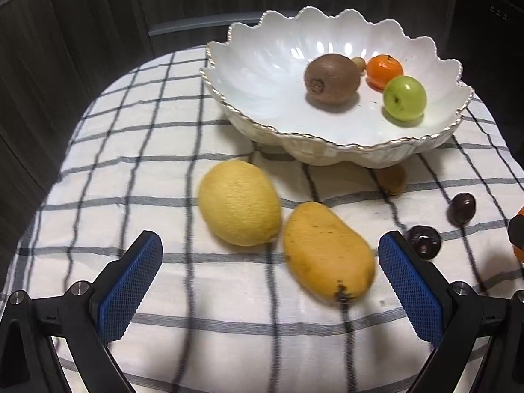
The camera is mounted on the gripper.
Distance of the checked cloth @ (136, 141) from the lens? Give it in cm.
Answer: 26.9cm from the camera.
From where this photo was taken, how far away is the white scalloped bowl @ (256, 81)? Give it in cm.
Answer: Its depth is about 30.9cm.
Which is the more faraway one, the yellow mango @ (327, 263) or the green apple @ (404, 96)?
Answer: The green apple is further.
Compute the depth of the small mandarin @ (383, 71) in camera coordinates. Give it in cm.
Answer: Depth: 28.0cm.
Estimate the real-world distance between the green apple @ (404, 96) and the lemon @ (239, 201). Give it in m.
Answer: Estimated: 0.188m.
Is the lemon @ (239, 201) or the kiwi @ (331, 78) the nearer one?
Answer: The lemon is closer to the camera.
